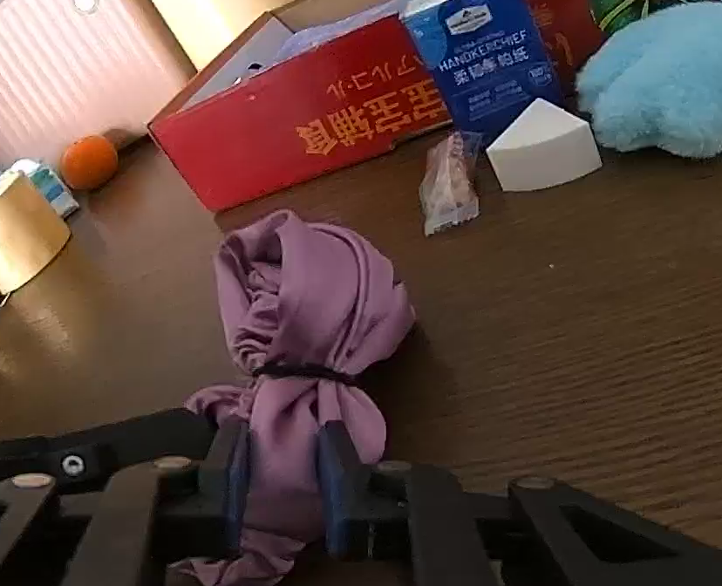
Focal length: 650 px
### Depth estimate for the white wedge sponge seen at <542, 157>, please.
24.5 cm, roughly.

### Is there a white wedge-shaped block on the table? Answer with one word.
Yes

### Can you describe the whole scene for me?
A black gripper reaches over a dark wooden table toward a bundle of purple fabric tied with a black band. Behind it are an open red box with Chinese lettering, a blue handkerchief pack, a small wrapped item, a white wedge-shaped block and something fluffy and light blue. An orange round object and a gold-coloured cylindrical object sit off to the left.

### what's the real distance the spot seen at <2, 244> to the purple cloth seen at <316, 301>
Roughly 44.8 cm in a straight line.

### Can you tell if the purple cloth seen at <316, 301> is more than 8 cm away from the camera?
yes

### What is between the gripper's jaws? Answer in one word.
Cloth

